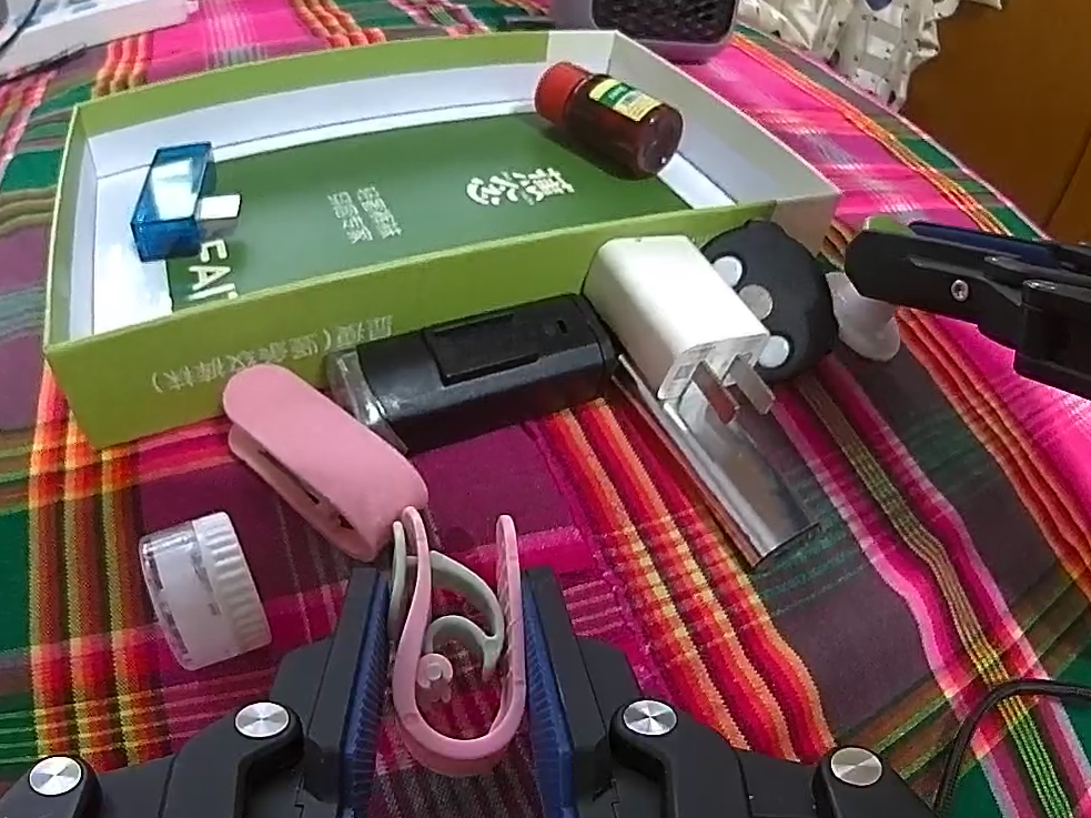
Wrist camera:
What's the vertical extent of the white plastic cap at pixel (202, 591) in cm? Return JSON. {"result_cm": 2.6}
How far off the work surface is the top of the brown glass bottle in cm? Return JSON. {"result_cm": 3.3}
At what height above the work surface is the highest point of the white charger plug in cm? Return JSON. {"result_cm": 3.1}
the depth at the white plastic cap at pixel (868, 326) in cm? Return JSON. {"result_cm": 16.9}
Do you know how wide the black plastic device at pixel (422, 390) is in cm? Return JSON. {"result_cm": 2.7}
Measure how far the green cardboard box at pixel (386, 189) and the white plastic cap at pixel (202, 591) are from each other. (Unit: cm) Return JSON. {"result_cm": 16.6}
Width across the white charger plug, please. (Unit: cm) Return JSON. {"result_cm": 4.5}
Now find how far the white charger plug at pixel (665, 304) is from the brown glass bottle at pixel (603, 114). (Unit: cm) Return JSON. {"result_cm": 11.9}
